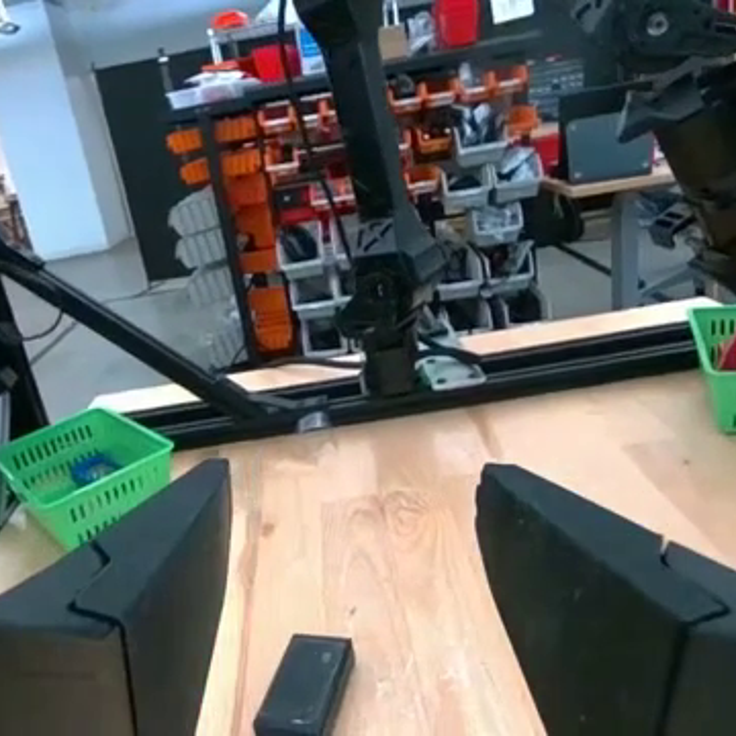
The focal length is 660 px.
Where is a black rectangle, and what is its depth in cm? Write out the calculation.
Pixel: (305, 685)
Edge pixels: (275, 677), (341, 699)
Apparent span = √((341 - 275)² + (699 - 677)²) = 70 px
Real span ≈ 3.6 cm
Depth = focal length · real span / apparent span = 660 · 3.6 / 70 = 33.9 cm
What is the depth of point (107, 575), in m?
0.066
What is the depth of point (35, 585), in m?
0.064
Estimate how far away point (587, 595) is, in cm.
7.2
